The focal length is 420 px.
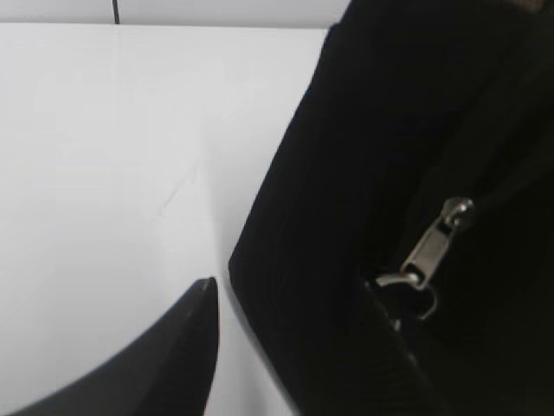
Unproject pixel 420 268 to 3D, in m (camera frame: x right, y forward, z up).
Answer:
(0.047, 0.142, -0.024)

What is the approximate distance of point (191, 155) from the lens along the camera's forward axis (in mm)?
327

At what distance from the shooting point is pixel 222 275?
0.26 metres

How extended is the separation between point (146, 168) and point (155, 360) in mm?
247

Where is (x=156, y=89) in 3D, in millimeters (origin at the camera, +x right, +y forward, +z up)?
(-109, 376, 94)

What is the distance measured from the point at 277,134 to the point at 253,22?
210mm

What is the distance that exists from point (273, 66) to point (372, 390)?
39.0cm

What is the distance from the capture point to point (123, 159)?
1.014 feet

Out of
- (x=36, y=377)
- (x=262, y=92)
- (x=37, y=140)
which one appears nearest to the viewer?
(x=36, y=377)

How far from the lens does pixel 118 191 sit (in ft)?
0.94

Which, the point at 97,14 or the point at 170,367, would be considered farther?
the point at 97,14

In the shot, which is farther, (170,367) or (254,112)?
(254,112)

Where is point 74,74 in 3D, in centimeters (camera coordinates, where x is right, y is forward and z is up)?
(-17.7, 37.0, 10.5)

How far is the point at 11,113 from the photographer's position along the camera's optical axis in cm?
32.1

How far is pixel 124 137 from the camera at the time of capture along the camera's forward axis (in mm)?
325

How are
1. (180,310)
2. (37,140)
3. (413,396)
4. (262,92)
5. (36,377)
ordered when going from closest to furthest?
(413,396) < (180,310) < (36,377) < (37,140) < (262,92)

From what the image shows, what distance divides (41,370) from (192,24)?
15.46 inches

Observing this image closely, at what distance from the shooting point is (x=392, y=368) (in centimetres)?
8.4

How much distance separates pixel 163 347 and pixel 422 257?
0.09 meters

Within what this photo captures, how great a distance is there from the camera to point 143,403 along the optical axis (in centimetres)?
6.3

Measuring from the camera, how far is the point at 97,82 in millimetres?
367

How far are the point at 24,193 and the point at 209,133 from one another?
139 mm

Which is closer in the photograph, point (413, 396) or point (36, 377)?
point (413, 396)
